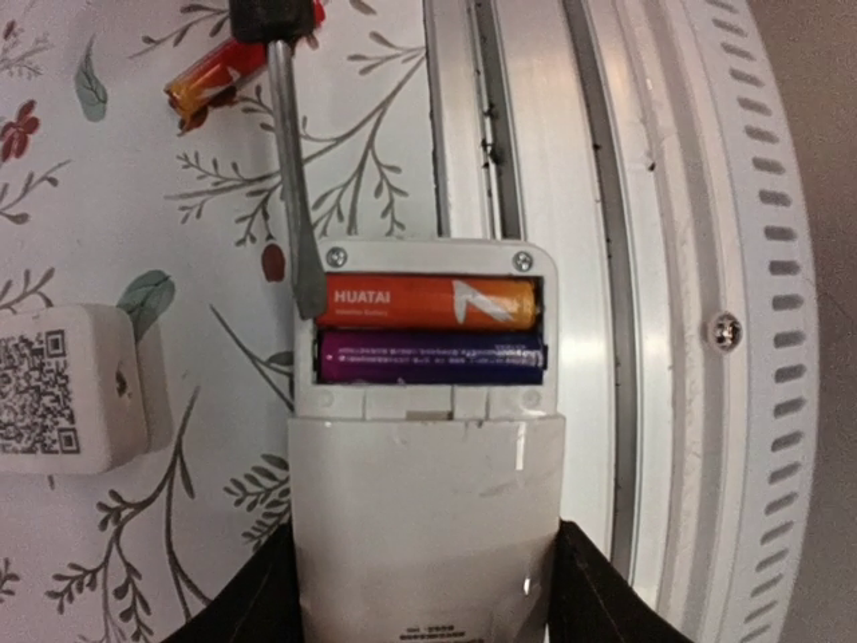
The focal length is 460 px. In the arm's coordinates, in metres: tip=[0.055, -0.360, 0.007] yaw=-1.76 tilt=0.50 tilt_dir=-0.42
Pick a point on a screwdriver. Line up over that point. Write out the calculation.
Screwdriver: pixel (275, 23)
Spot straight below the gripper: (426, 546)
Offset right in the image ≈ -0.027 m
Offset up in the image ≈ 0.094 m
Image right, in the arm's axes = (cos(yaw), sin(yaw)) = (cos(-1.76), sin(-1.76)) = (-0.188, -0.982)
Image up, in the arm's axes = (-sin(yaw), cos(yaw)) = (0.982, -0.188)
Move = offset right × image right + offset up × image up = -0.027 × (-0.188, -0.982) + 0.094 × (0.982, -0.188) = (0.097, 0.009) m
New position = tip + move = (0.055, -0.360) + (0.097, 0.009) = (0.152, -0.351) m
Distance to move = √(0.097² + 0.009²) = 0.097 m
Lined up to begin with (within 0.02 m)? 0.097 ≥ 0.02, so no
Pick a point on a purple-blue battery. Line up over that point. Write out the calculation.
Purple-blue battery: pixel (352, 355)
Spot straight below the gripper: (426, 546)
Offset right in the image ≈ -0.016 m
Offset up in the image ≈ 0.045 m
Image right, in the arm's axes = (cos(yaw), sin(yaw)) = (cos(-1.76), sin(-1.76)) = (-0.188, -0.982)
Image up, in the arm's axes = (-sin(yaw), cos(yaw)) = (0.982, -0.188)
Move = offset right × image right + offset up × image up = -0.016 × (-0.188, -0.982) + 0.045 × (0.982, -0.188) = (0.047, 0.007) m
New position = tip + move = (0.055, -0.360) + (0.047, 0.007) = (0.102, -0.353) m
Distance to move = √(0.047² + 0.007²) = 0.048 m
Lined up to begin with (within 0.02 m)? 0.048 ≥ 0.02, so no
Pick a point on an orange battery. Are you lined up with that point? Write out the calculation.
Orange battery: pixel (362, 300)
Spot straight below the gripper: (426, 546)
Offset right in the image ≈ -0.013 m
Offset up in the image ≈ 0.054 m
Image right, in the arm's axes = (cos(yaw), sin(yaw)) = (cos(-1.76), sin(-1.76)) = (-0.188, -0.982)
Image up, in the arm's axes = (-sin(yaw), cos(yaw)) = (0.982, -0.188)
Move = offset right × image right + offset up × image up = -0.013 × (-0.188, -0.982) + 0.054 × (0.982, -0.188) = (0.055, 0.003) m
New position = tip + move = (0.055, -0.360) + (0.055, 0.003) = (0.110, -0.357) m
Distance to move = √(0.055² + 0.003²) = 0.055 m
Lined up (within 0.02 m)? 0.055 ≥ 0.02, so no
